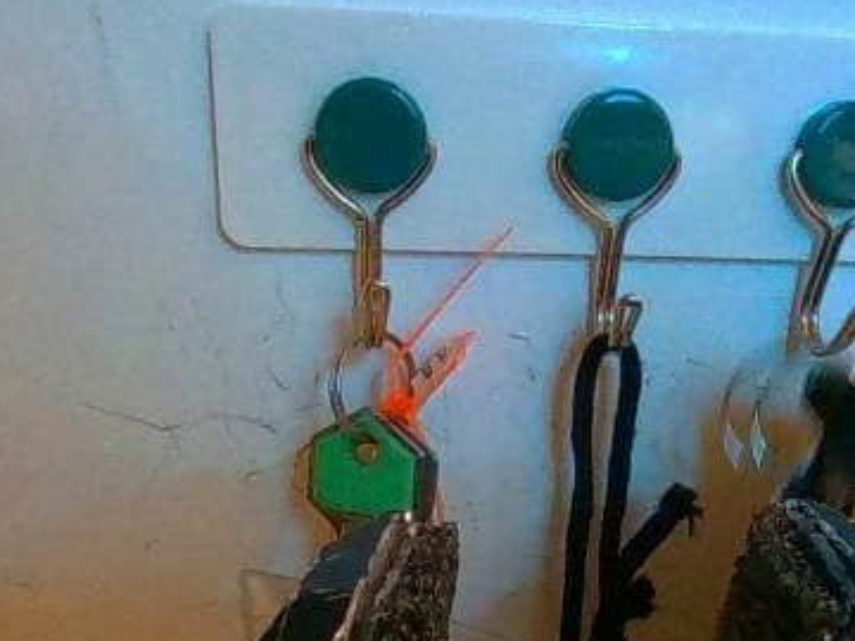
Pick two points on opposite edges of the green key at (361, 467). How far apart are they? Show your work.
True size ≈ 1.7 cm
Edge pixels: (308, 475), (433, 457)
Apparent size = sqrt((433 - 308)^2 + (475 - 457)^2) = 126 px
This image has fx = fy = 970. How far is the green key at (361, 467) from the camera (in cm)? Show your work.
Depth = focal length * true size / apparent size = 970 * 1.7 / 126 = 13.1 cm
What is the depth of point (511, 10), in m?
0.122
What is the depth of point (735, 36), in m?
0.127
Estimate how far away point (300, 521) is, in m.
0.144
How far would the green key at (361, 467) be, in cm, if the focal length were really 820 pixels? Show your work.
Depth = focal length * true size / apparent size = 820 * 1.7 / 126 = 11.1 cm
